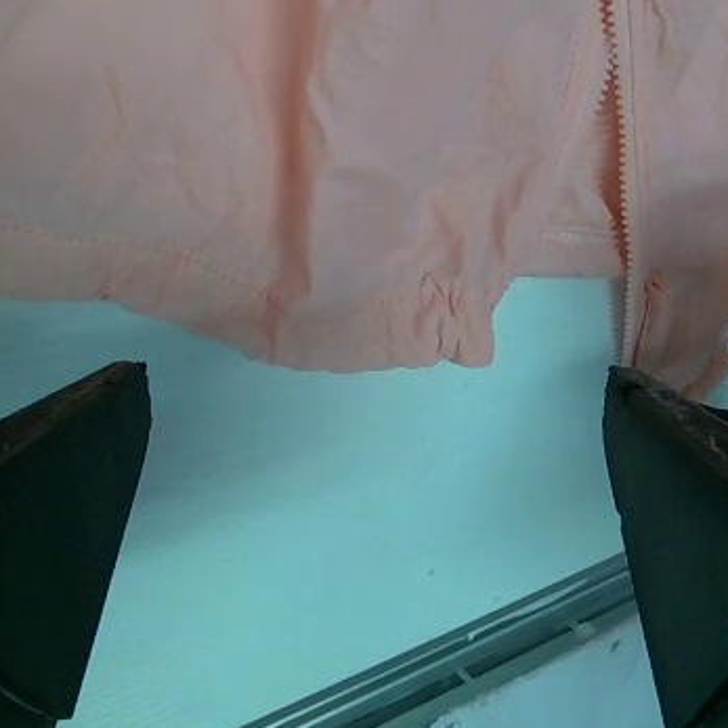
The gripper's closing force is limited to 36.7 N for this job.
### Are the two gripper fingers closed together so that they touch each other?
No, they are apart

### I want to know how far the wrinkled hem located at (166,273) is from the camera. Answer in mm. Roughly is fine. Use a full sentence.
The wrinkled hem located at (166,273) has a depth from the camera of 224 millimetres.

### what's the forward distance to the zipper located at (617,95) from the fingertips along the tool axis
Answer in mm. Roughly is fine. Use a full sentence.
The axial distance from the jaws to the zipper located at (617,95) is 153 millimetres.

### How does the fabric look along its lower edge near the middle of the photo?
It is gathered and wrinkled into small puckers.

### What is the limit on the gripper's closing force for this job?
The closing force is limited to 36.7 N.

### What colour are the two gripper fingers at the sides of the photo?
Black or very dark

